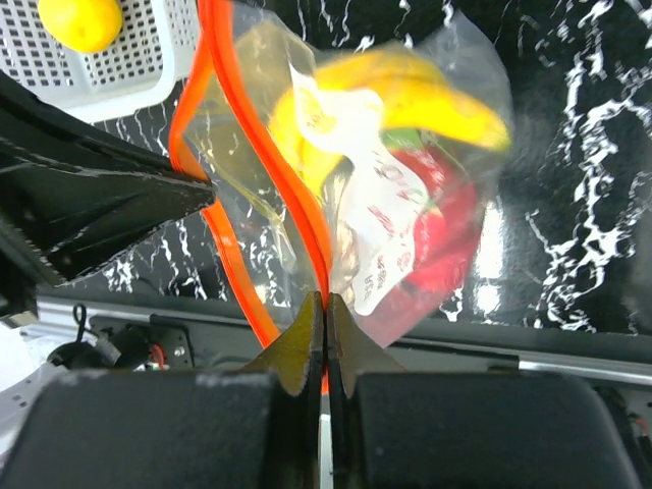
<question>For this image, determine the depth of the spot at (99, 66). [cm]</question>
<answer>48.8</answer>
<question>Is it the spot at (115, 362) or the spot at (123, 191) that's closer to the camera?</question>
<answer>spot at (123, 191)</answer>
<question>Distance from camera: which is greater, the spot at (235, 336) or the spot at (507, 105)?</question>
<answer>spot at (235, 336)</answer>
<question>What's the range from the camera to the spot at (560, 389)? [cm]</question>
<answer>3.3</answer>
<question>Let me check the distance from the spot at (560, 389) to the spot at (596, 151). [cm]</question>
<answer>38.5</answer>
